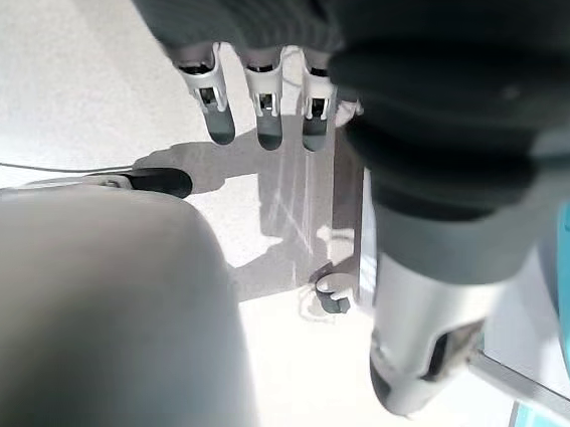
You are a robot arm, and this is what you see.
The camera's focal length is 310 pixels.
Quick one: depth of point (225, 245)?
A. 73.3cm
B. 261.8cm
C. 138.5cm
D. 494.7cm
A

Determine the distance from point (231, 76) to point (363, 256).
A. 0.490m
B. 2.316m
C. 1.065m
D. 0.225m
A

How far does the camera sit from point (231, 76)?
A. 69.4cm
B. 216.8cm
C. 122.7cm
A

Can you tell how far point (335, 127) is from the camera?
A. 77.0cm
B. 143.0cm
A

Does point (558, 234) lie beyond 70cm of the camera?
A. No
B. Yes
A

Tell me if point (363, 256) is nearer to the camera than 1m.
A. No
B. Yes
B

